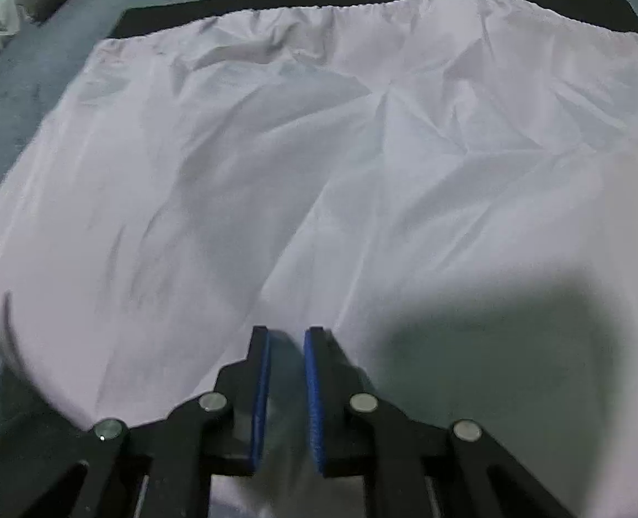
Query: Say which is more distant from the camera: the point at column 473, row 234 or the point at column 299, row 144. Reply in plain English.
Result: The point at column 299, row 144 is farther.
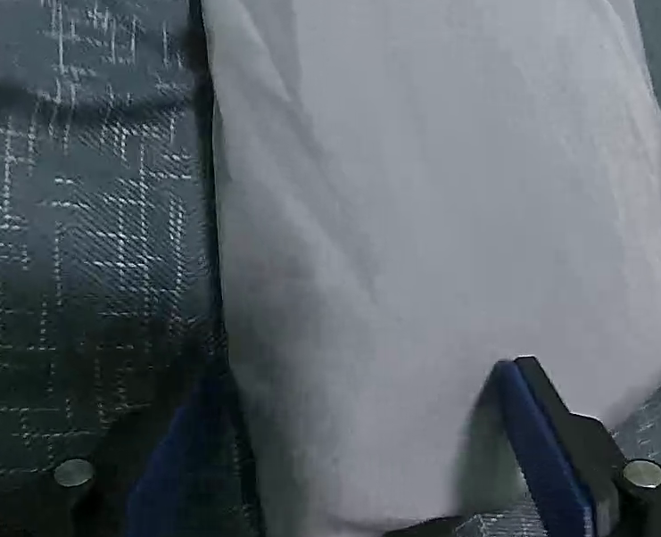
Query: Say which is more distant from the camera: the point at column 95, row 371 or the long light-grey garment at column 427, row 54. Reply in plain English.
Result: The long light-grey garment at column 427, row 54 is farther.
